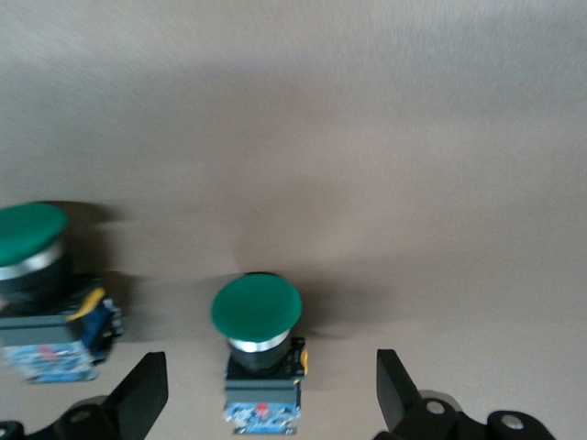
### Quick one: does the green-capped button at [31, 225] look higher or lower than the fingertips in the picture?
higher

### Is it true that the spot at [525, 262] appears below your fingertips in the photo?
no

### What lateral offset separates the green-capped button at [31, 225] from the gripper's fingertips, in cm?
left 9.5

